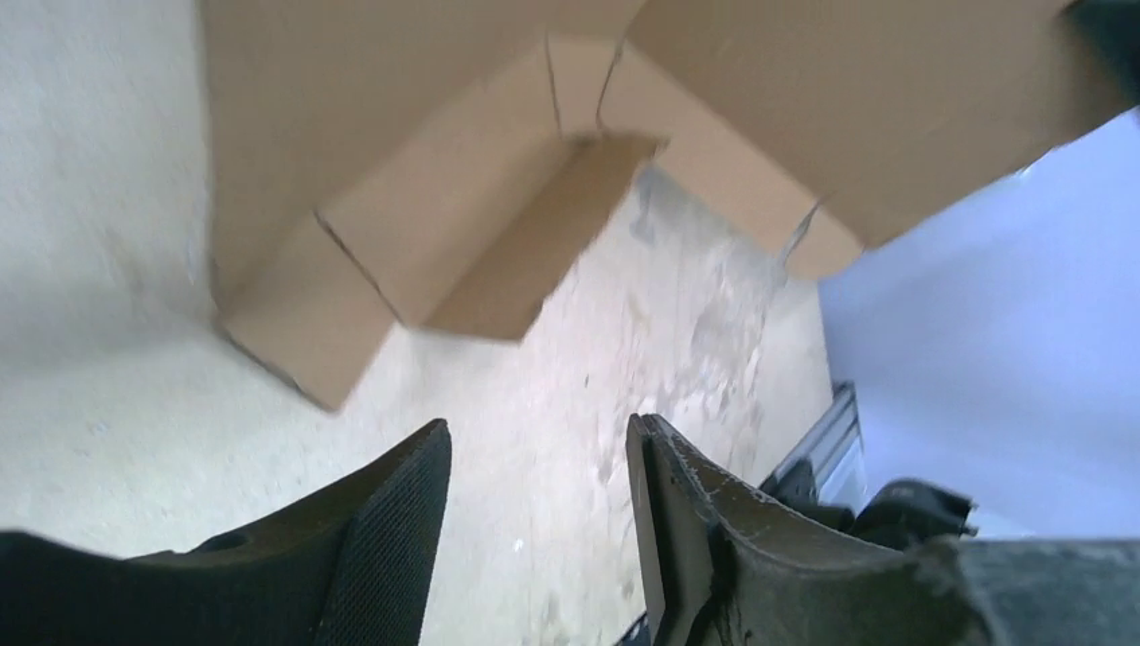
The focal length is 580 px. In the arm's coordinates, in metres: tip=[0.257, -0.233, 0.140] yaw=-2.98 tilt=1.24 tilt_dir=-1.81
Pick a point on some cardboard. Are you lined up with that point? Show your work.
Cardboard: pixel (437, 128)
Going straight down, the gripper lands at: (323, 433)
Offset right in the picture ≈ 0.036 m
Offset up in the picture ≈ 0.145 m
Picture right, in the arm's axes = (cos(yaw), sin(yaw)) = (cos(-2.98), sin(-2.98)) = (-0.987, -0.161)
Picture up, in the arm's axes = (-sin(yaw), cos(yaw)) = (0.161, -0.987)
Move = offset right · picture right + offset up · picture up = 0.036 · (-0.987, -0.161) + 0.145 · (0.161, -0.987) = (-0.012, -0.149) m
Target = tip + move = (0.257, -0.233) + (-0.012, -0.149) = (0.245, -0.382) m
Length of the move = √((-0.012)² + (-0.149)²) = 0.149 m
Lined up (within 0.02 m)? 0.149 ≥ 0.02, so no
